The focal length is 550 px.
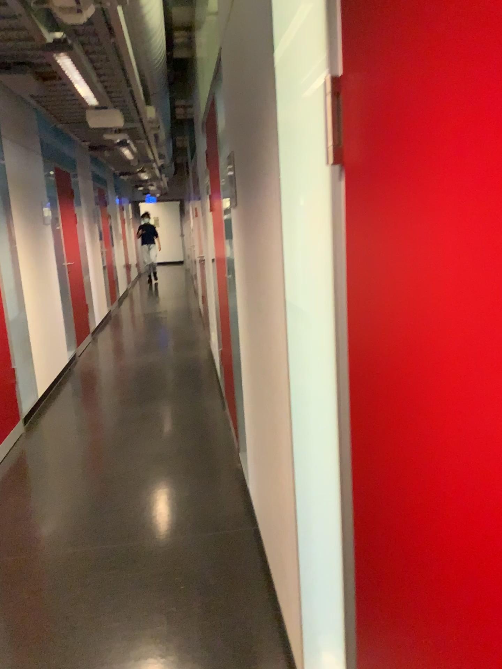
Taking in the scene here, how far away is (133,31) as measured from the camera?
332 centimetres

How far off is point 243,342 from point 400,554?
54.6 inches

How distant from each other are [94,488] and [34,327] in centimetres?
195

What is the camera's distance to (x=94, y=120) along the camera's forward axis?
4.26 m

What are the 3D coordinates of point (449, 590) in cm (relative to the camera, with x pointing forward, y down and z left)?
(58, 27, -21)

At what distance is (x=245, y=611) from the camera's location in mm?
2059

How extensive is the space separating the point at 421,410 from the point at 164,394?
4.19m

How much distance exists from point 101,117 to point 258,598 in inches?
138

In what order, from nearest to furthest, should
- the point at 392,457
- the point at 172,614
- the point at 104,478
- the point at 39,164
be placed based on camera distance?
the point at 392,457 < the point at 172,614 < the point at 104,478 < the point at 39,164

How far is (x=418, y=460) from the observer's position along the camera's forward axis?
625mm

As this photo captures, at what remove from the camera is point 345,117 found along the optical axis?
78 centimetres

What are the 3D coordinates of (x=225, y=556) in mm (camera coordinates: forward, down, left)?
(2412, 998, 109)

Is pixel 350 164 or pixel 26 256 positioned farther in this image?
pixel 26 256

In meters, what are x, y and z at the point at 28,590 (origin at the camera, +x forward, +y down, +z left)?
(2.25, 1.07, 0.90)

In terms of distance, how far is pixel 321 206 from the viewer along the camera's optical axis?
39.1 inches

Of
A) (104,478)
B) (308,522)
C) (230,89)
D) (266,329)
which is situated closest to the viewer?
(308,522)

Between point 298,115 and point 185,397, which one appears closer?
point 298,115

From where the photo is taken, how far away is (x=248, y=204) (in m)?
1.74

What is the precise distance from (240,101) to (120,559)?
2001 mm

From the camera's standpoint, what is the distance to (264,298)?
5.73 feet

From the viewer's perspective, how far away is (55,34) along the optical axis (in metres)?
2.59

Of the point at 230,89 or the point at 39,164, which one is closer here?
the point at 230,89

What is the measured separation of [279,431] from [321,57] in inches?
46.1
